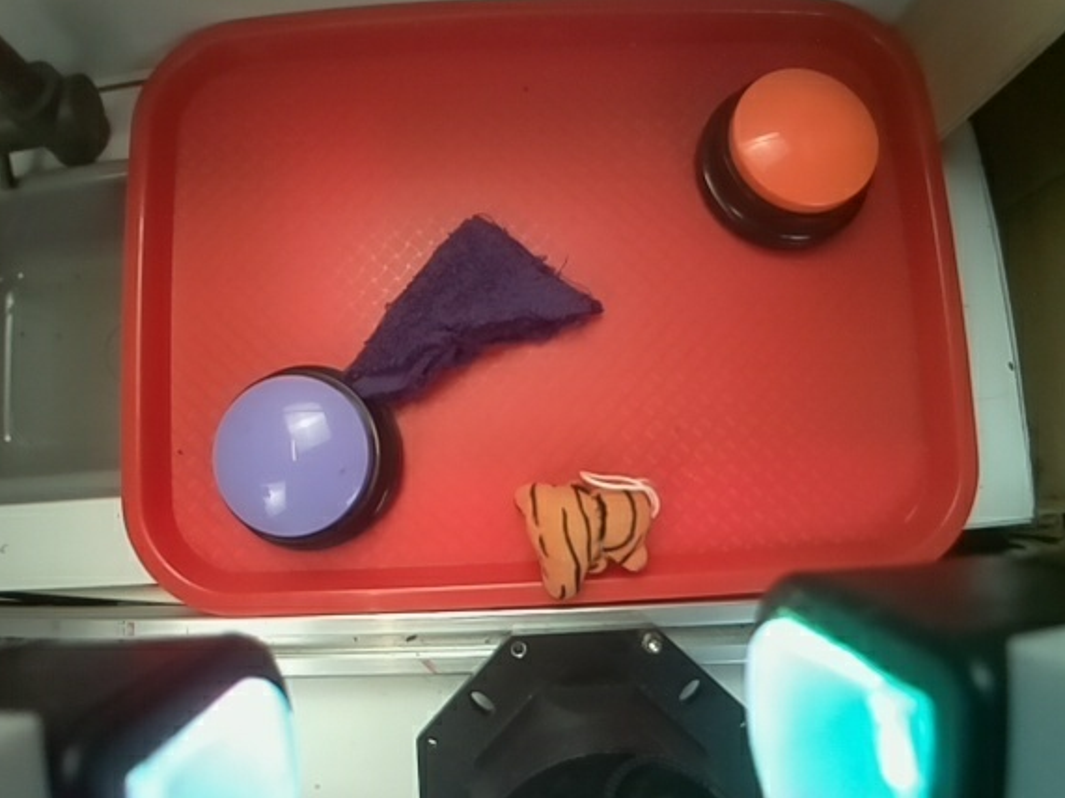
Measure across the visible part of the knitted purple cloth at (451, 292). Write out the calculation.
True size ≈ 5.1 cm
Opposite edges: (433, 252), (479, 355)
Size in the image = sqrt((479 - 433)^2 + (355 - 252)^2) = 113 px
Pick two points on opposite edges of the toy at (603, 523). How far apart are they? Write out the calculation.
True size ≈ 5.9 cm
Opposite edges: (534, 547), (660, 505)
Size in the image = sqrt((660 - 534)^2 + (547 - 505)^2) = 133 px
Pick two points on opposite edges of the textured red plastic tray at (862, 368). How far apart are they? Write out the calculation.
True size ≈ 41.2 cm
Opposite edges: (123, 320), (958, 283)
Size in the image = sqrt((958 - 123)^2 + (320 - 283)^2) = 836 px
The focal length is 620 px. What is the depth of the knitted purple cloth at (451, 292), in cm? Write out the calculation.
Depth = focal length * true size / size in the image = 620 * 5.1 / 113 = 28.0 cm
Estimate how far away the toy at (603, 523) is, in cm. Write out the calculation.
Depth = focal length * true size / size in the image = 620 * 5.9 / 133 = 27.5 cm
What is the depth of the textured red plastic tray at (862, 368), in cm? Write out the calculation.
Depth = focal length * true size / size in the image = 620 * 41.2 / 836 = 30.6 cm
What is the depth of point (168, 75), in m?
0.300
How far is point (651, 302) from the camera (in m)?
0.305
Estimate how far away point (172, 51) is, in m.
0.304
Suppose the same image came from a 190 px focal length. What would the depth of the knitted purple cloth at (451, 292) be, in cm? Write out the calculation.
Depth = focal length * true size / size in the image = 190 * 5.1 / 113 = 8.6 cm
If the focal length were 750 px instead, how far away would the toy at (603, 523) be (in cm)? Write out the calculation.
Depth = focal length * true size / size in the image = 750 * 5.9 / 133 = 33.3 cm
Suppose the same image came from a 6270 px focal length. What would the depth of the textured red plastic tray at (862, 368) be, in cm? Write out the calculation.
Depth = focal length * true size / size in the image = 6270 * 41.2 / 836 = 309.0 cm
